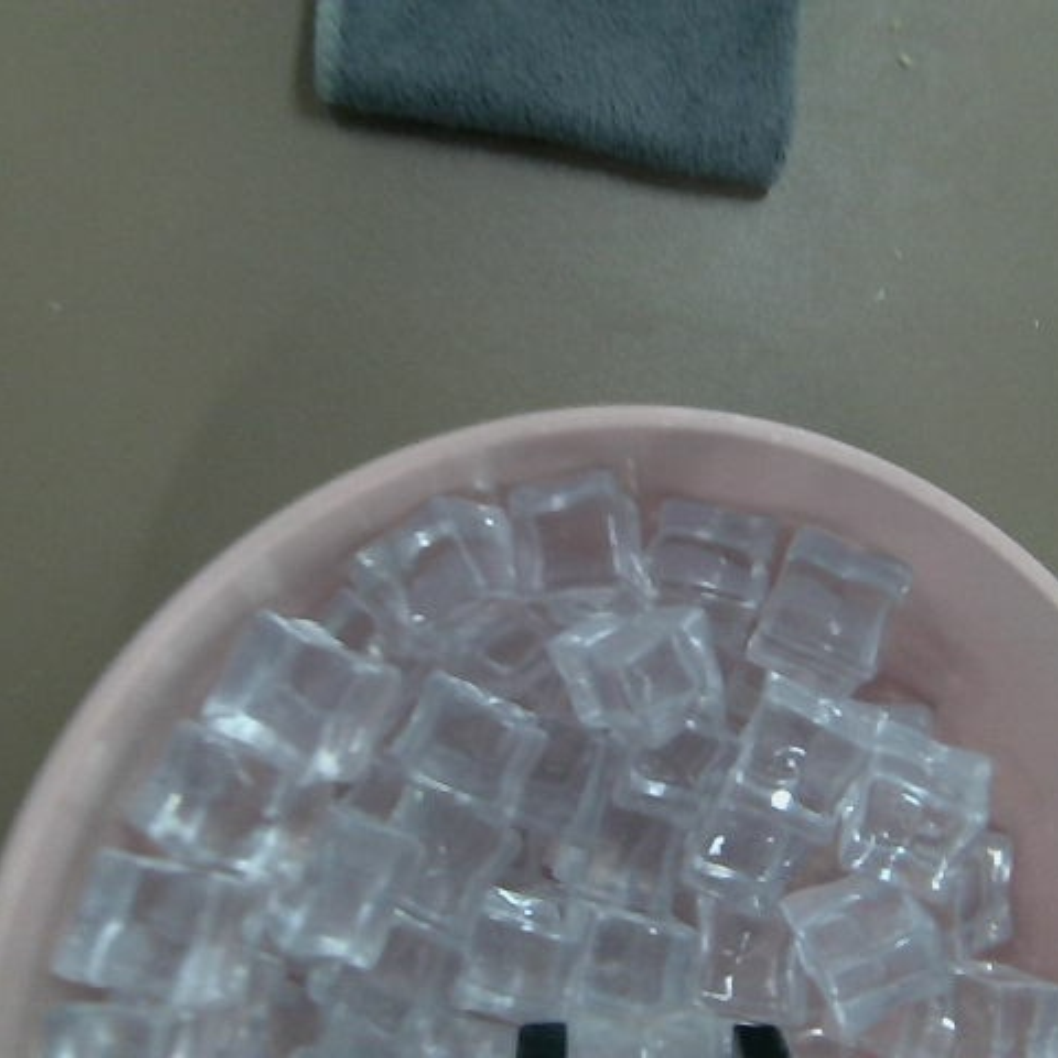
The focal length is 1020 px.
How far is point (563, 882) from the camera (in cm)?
20.4
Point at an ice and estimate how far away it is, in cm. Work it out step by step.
Position in the image: (836, 594)
Edge pixels: (772, 591), (882, 635)
Size in the image = sqrt((882 - 772)**2 + (635 - 591)**2) = 118 px
True size ~ 2.3 cm
Depth = focal length * true size / size in the image = 1020 * 2.3 / 118 = 19.9 cm
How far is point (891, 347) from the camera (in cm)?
27.8
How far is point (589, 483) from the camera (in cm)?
17.5
